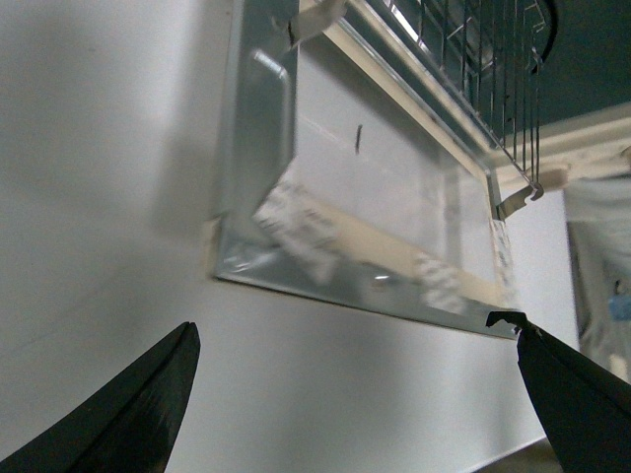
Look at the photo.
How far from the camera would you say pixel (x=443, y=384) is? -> 31.3 cm
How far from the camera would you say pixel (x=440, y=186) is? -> 35.4 cm
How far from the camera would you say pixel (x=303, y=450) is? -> 19.6 cm
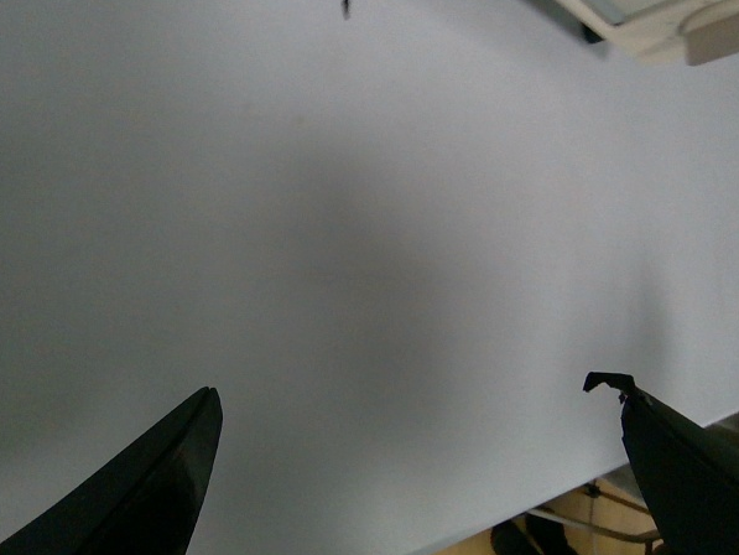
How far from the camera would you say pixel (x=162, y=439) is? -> 8.1 cm
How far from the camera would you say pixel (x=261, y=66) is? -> 16.7 cm
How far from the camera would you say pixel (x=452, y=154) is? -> 22.9 cm
